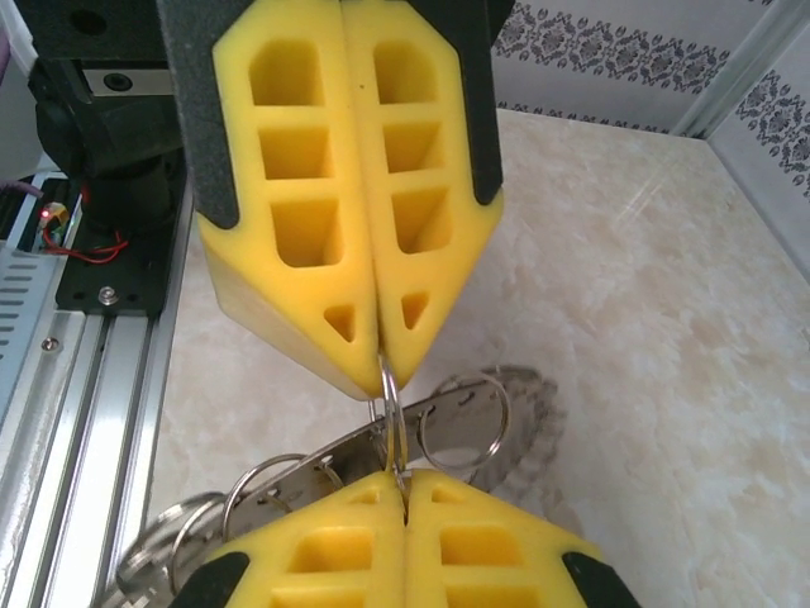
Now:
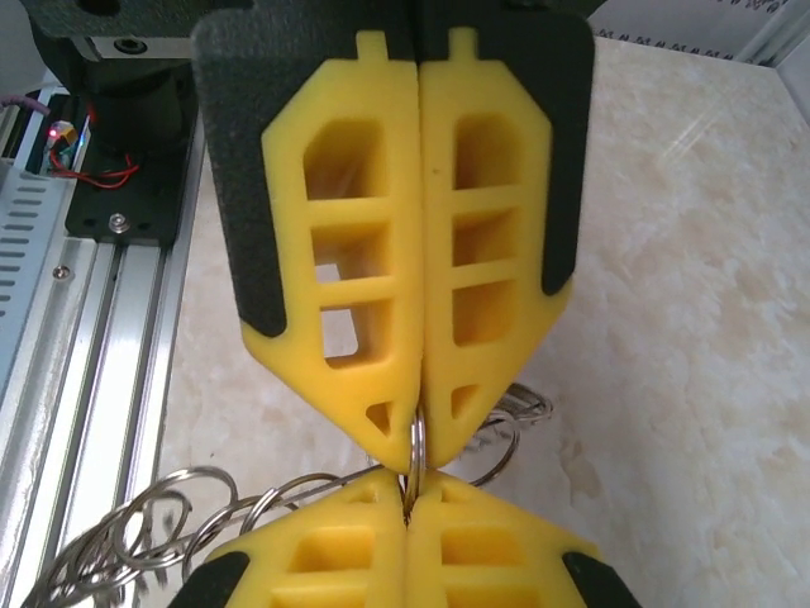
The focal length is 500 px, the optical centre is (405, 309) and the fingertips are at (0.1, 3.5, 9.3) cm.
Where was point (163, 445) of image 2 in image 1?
[150, 511]
